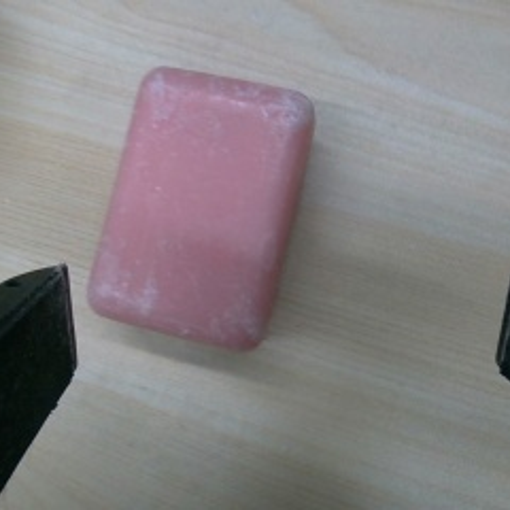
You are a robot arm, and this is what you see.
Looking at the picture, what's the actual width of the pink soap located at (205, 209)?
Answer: 5.2 centimeters
